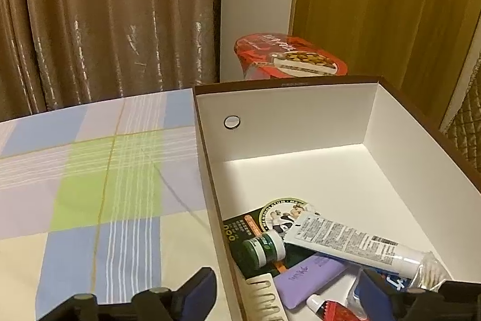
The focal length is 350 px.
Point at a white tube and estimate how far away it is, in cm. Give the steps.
Position in the image: (351, 241)
Edge pixels: (350, 262), (360, 231)
Span in pixels = sqrt((360 - 350)**2 + (262 - 231)**2) = 33 px
True span ~ 3.1 cm
Distance = focal length * true span / span in pixels = 350 * 3.1 / 33 = 32.9 cm
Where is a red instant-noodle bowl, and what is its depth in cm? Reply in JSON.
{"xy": [290, 54], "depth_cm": 50.6}
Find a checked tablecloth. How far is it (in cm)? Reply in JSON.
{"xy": [62, 196], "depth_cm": 37.9}
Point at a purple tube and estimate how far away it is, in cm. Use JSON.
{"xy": [306, 275], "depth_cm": 32.1}
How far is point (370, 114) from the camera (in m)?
0.47
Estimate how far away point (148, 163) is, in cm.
44.1
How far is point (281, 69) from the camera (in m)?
0.47
